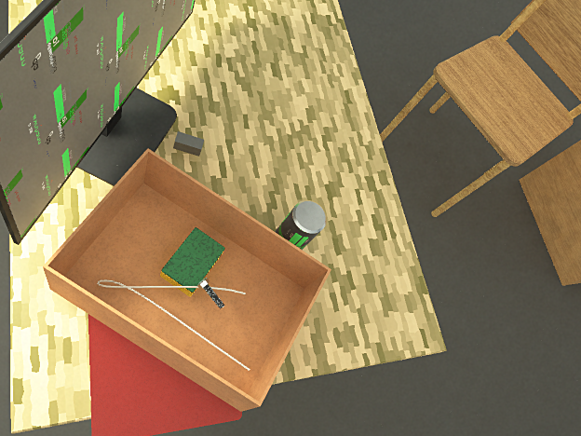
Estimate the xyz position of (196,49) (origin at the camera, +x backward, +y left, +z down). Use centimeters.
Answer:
(-112.5, 21.3, -38.1)

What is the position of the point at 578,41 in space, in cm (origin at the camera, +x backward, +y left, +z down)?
(-171.6, -97.4, -59.7)

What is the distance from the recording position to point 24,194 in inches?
26.94

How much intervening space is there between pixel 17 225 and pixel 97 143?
27.6cm

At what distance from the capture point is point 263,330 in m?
0.91

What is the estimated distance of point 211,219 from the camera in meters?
0.93

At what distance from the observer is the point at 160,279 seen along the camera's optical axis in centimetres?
88.3

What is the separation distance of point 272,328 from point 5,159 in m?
0.53

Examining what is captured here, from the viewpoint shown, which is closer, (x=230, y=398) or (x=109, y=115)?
(x=230, y=398)

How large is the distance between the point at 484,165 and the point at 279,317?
5.466 feet

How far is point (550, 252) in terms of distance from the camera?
7.111 ft

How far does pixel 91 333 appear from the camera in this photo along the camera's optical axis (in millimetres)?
812

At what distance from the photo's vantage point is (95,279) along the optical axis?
845 mm

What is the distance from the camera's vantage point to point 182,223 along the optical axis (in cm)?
94.0

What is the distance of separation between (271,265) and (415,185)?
4.184ft

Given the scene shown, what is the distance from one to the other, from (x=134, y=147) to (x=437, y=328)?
28.05 inches

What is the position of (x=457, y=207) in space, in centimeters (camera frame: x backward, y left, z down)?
(-211.4, -70.1, -4.5)

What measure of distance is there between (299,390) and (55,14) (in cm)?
132.9

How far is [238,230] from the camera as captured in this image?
913mm
